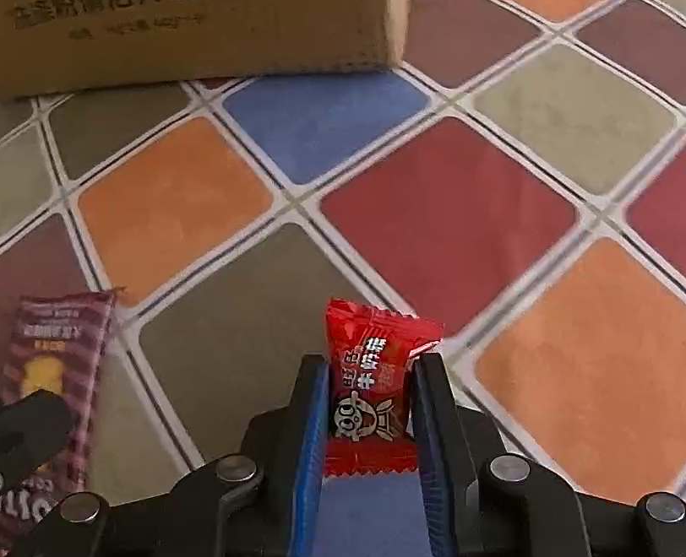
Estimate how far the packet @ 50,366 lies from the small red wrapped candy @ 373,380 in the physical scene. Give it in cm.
~11.3 cm

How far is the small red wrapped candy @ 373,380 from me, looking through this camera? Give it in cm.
~11.4 cm

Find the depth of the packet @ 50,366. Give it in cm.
~15.5 cm

